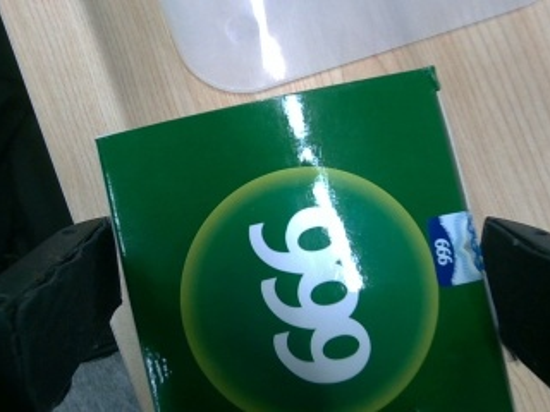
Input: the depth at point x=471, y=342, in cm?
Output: 8.1 cm
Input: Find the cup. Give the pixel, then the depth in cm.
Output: The camera can't see the cup from here.
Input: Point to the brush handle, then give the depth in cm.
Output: I'd need a view that shows the brush handle, and this one doesn't.
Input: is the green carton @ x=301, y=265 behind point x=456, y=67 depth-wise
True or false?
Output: false
